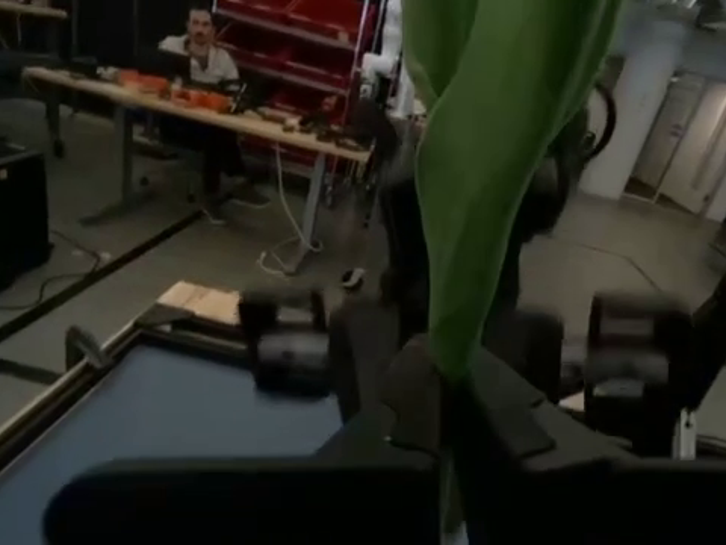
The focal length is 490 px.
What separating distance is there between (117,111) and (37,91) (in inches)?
57.72

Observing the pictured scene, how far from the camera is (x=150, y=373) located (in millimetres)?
637

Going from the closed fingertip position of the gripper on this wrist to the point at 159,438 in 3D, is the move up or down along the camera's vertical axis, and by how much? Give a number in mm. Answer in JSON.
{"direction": "down", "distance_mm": 159}

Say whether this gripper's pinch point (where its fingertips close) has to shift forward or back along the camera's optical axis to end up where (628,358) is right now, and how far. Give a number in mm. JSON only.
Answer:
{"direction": "forward", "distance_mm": 75}

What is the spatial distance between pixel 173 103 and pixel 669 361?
2797 mm

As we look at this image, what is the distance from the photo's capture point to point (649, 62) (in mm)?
4949

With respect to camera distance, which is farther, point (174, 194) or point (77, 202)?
point (174, 194)

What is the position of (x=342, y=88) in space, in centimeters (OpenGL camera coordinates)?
(-13.7, 131.6, -353.9)

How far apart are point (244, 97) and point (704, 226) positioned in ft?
16.308

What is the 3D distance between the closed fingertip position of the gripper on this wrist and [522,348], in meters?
0.077

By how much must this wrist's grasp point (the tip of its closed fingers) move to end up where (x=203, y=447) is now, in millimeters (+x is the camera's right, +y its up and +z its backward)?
(-191, -170, -437)

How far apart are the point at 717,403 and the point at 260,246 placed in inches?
106.57

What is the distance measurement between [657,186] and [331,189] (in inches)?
150.08

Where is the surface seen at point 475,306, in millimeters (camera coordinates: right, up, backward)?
(21, -6, -88)

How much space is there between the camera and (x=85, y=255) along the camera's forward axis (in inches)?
101.82

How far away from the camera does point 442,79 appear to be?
0.090 m

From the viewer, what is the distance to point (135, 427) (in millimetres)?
554

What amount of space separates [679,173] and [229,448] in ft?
19.811

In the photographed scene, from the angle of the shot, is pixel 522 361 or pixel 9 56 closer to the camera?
pixel 522 361

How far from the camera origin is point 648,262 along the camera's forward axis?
169.01 inches

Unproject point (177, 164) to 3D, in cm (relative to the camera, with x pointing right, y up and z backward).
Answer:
(-142.5, 84.0, -393.8)

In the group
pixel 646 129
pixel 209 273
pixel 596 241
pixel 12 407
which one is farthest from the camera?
pixel 646 129

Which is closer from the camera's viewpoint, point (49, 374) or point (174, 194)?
point (49, 374)

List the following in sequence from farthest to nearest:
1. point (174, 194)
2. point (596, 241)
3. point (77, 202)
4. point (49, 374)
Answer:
point (596, 241) > point (174, 194) > point (77, 202) > point (49, 374)

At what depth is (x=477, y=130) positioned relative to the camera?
0.260ft

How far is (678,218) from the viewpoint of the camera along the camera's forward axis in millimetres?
5231

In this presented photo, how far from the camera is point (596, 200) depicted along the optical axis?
18.232 ft
